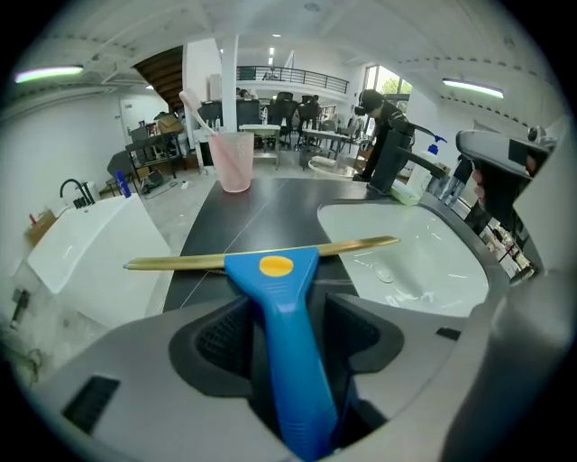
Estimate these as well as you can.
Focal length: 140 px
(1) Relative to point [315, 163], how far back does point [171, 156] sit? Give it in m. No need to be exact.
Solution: Roughly 0.6 m
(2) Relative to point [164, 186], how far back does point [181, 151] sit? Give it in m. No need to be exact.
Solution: Roughly 0.4 m
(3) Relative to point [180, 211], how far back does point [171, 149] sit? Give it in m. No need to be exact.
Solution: Roughly 0.9 m
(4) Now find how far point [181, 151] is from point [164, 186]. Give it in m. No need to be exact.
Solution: Roughly 1.1 m
